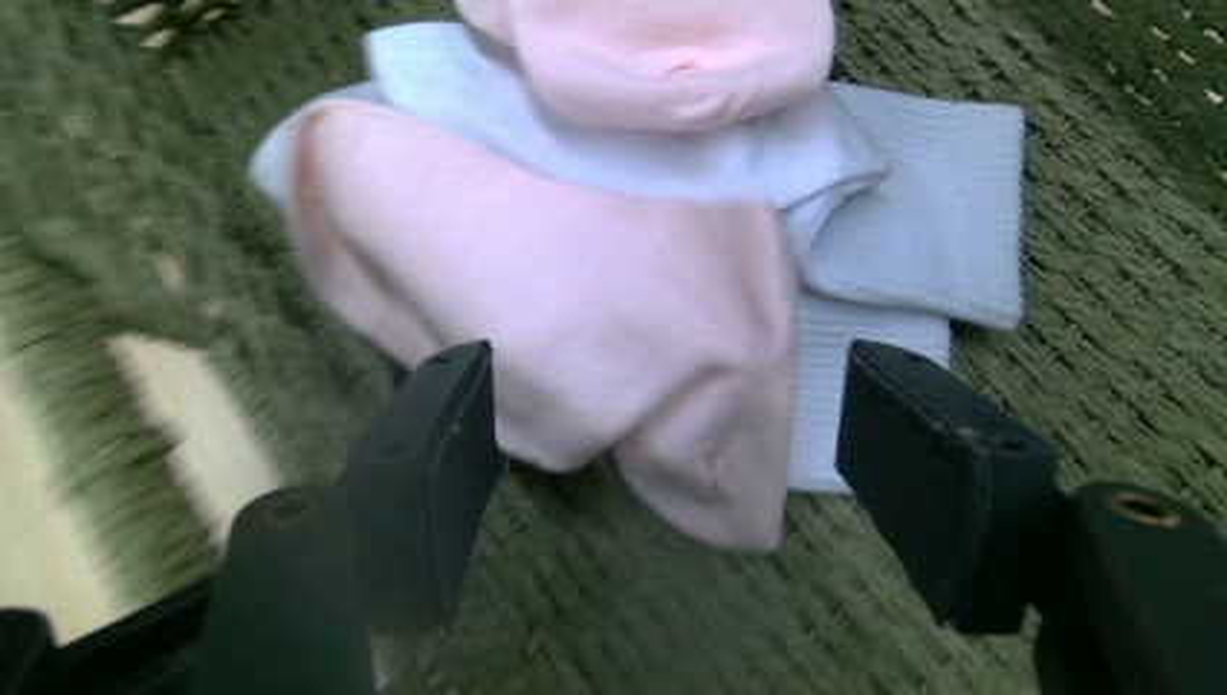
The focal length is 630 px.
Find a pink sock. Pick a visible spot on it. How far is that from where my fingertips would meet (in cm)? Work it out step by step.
Where the fingertips would meet: pixel (662, 383), depth ≈ 11.2 cm
Pink sock: pixel (638, 65), depth ≈ 15.9 cm
Forward = object depth − fingertip depth = 15.9 − 11.2 = 4.7 cm
Right of the fingertips ≈ -0.2 cm
Down from the fingertips ≈ -7.8 cm
Distance = √(forward² + right² + down²) = √(4.7² + (-0.2)² + (-7.8)²) = 9.1 cm
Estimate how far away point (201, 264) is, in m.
0.155
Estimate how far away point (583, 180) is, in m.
0.173
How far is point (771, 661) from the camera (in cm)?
17.7
